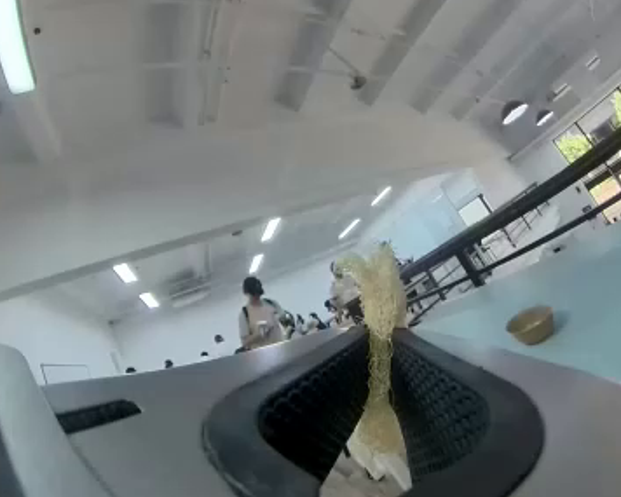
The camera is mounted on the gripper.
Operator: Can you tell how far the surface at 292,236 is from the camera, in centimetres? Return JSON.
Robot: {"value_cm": 638.9}
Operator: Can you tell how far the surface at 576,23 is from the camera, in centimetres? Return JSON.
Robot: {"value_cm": 228.2}
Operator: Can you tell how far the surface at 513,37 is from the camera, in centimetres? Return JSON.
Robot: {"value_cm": 283.4}
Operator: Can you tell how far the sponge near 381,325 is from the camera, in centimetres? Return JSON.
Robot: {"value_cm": 10.5}
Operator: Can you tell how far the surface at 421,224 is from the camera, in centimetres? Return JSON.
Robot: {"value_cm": 579.3}
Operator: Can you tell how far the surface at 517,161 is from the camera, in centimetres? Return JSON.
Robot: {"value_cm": 547.0}
